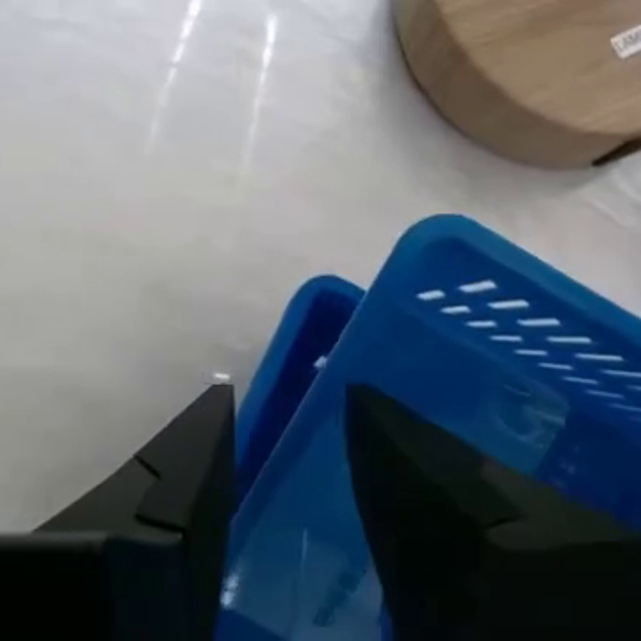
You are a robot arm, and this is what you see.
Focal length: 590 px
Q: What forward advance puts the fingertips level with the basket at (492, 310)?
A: 3.1 cm or so.
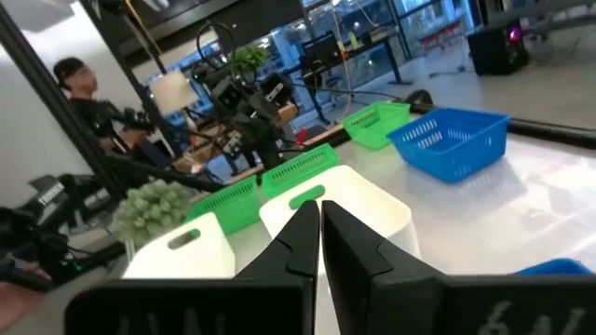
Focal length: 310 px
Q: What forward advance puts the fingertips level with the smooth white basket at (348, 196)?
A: 29.0 cm or so.
